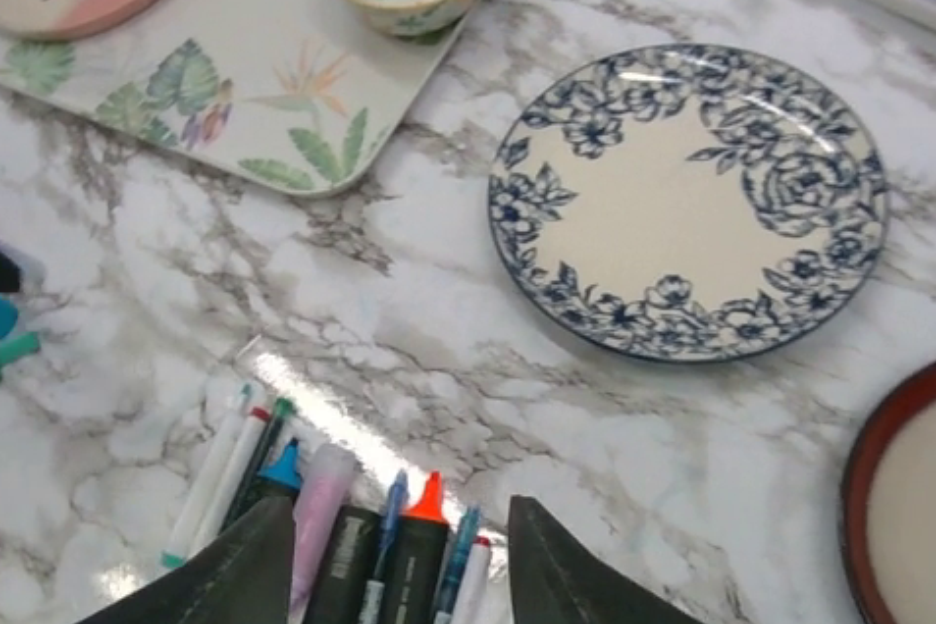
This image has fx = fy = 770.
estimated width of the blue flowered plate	21.5cm
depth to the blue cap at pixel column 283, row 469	42.0cm
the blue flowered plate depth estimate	44.8cm
